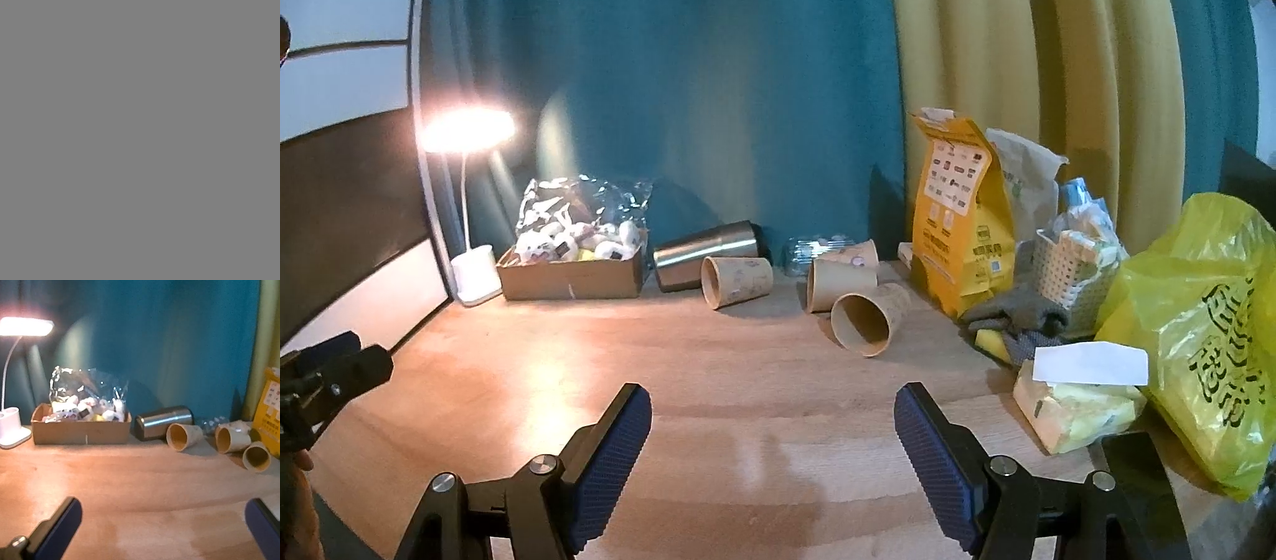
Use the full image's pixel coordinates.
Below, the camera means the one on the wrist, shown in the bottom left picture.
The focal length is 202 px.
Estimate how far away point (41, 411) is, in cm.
49.0
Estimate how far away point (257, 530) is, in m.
0.096
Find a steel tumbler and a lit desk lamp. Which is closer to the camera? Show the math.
Steel tumbler: pixel (163, 421), depth ≈ 54.2 cm
Lit desk lamp: pixel (9, 425), depth ≈ 41.4 cm
Depths: 41.4 < 54.2
Answer: lit desk lamp
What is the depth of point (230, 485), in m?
0.422
